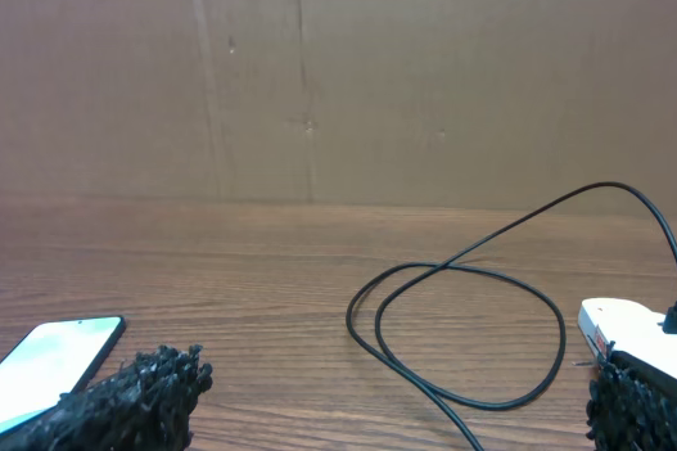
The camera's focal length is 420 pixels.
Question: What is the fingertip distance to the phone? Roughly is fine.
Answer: around 37 centimeters

